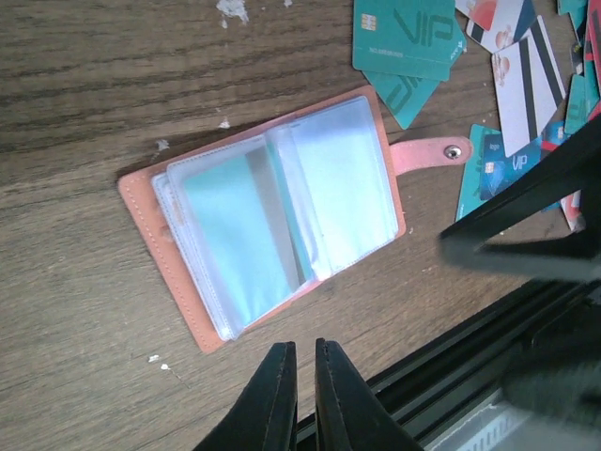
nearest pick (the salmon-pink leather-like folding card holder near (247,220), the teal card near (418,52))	The salmon-pink leather-like folding card holder
